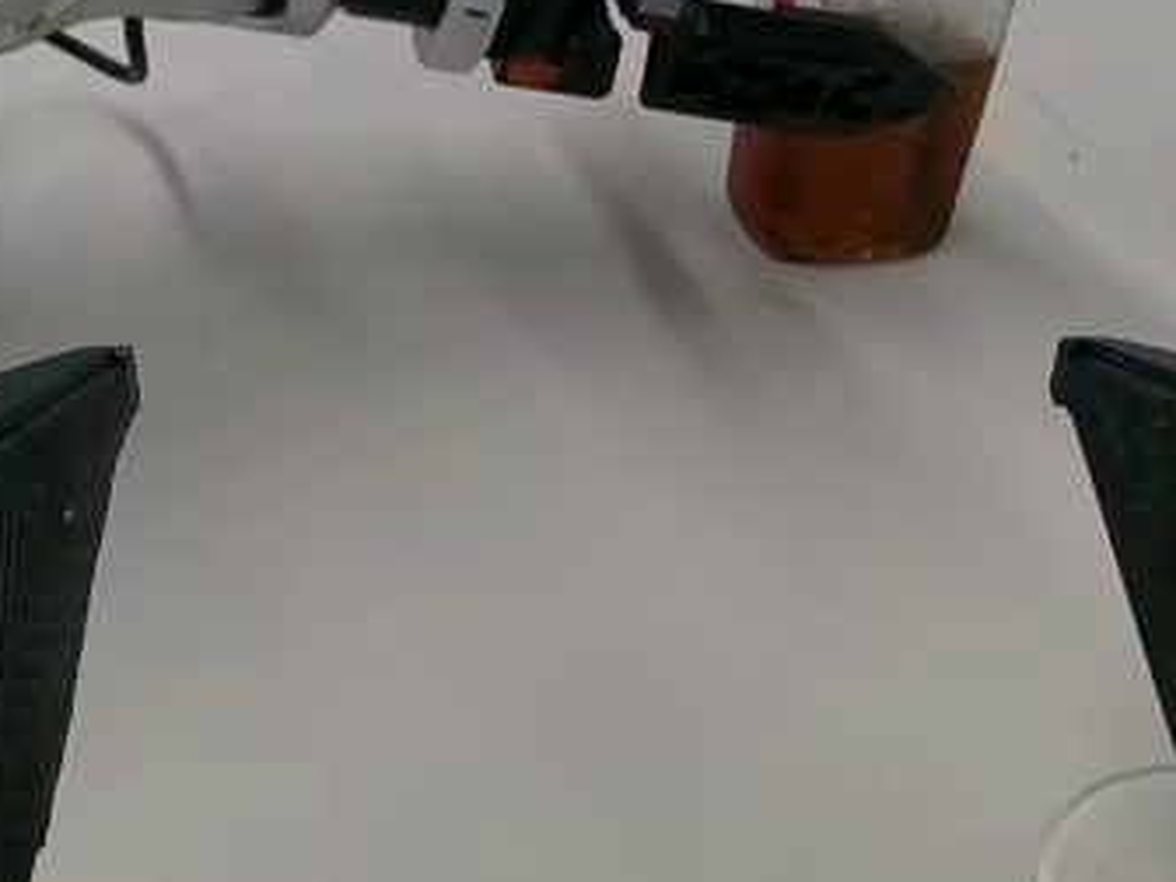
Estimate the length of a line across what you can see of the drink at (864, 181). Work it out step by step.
True size ≈ 6.5 cm
Endpoints: (738, 219), (970, 151)
Apparent size = √((970 − 738)² + (219 − 151)²) = 242 px
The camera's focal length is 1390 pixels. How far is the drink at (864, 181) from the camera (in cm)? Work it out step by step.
Depth = focal length × true size ÷ apparent size = 1390 × 6.5 ÷ 242 = 37.3 cm
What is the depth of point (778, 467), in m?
0.312
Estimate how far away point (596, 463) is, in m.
0.311
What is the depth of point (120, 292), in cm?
35.9
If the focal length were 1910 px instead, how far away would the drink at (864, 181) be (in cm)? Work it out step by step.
Depth = focal length × true size ÷ apparent size = 1910 × 6.5 ÷ 242 = 51.3 cm
